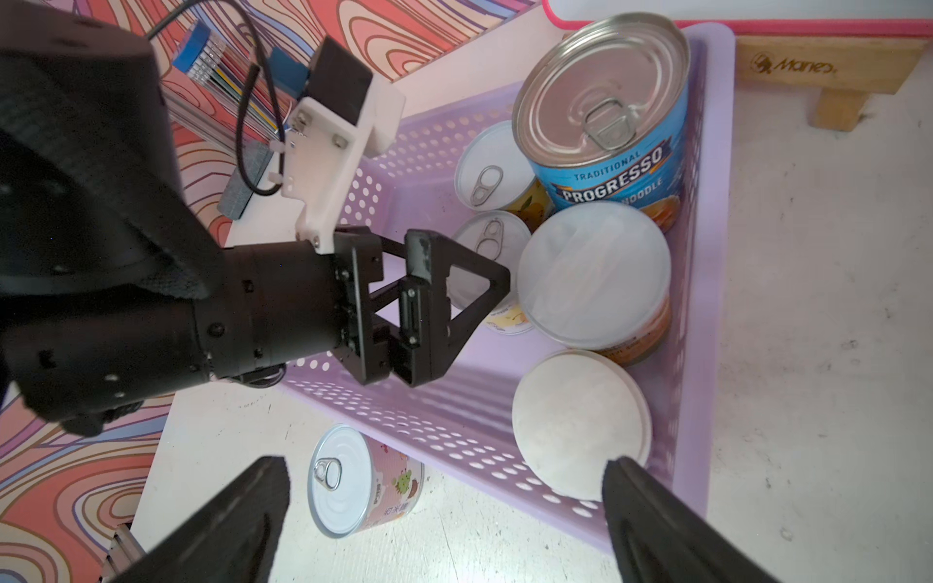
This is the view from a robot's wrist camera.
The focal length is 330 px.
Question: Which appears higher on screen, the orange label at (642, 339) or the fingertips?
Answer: the orange label at (642, 339)

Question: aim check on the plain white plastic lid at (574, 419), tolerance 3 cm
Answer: no

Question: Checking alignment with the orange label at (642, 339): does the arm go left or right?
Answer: right

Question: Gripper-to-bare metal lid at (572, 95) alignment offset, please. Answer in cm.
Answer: 6.7 to the right; 9.7 up

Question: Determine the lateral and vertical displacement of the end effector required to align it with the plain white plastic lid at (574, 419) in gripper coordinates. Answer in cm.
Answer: 6.2 to the right; 4.1 down

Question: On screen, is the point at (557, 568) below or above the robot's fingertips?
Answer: below

